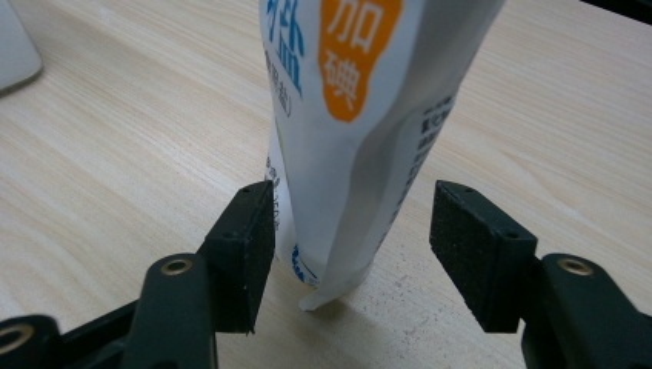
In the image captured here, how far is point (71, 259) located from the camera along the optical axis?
0.416 ft

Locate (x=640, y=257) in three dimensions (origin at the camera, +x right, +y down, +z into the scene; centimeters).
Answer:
(15.9, 3.7, 16.7)

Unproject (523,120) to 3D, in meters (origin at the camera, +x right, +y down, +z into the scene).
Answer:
(0.135, -0.043, 0.226)

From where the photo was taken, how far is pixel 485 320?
0.074 meters

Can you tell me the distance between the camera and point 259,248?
0.077 meters

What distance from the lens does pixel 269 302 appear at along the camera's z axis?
0.127m

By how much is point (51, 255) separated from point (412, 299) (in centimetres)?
14.2

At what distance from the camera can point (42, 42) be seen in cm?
20.3

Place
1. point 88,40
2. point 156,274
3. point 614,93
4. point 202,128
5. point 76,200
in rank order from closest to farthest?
point 156,274 → point 76,200 → point 202,128 → point 88,40 → point 614,93

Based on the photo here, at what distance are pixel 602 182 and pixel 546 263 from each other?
0.596ft

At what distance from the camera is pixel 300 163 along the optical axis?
7.2cm

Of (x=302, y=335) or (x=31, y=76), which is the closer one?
(x=302, y=335)

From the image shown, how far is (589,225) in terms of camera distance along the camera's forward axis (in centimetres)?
17.6

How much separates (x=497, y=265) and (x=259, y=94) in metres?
0.169

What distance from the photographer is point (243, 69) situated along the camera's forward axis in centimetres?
21.5

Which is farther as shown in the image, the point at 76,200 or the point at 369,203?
the point at 76,200

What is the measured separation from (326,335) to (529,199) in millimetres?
134
